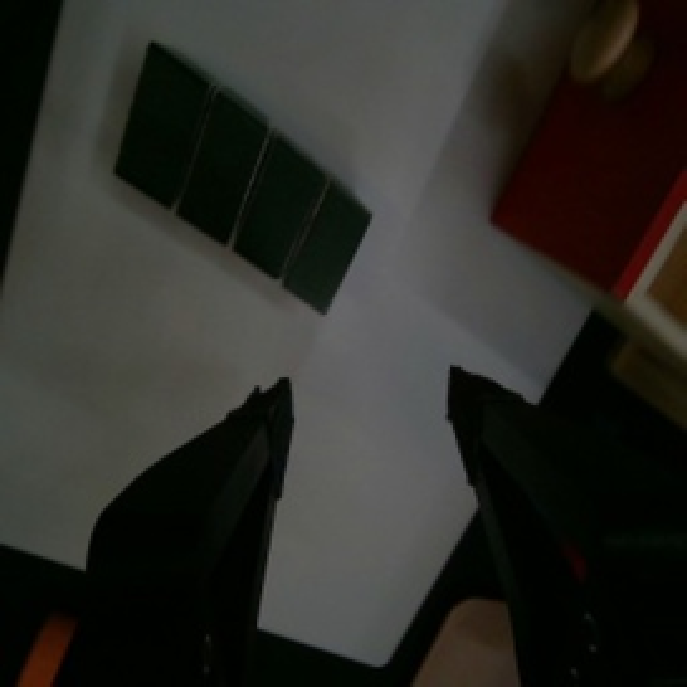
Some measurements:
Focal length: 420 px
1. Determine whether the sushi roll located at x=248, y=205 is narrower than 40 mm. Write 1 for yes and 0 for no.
1
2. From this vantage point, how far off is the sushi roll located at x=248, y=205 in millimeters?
183
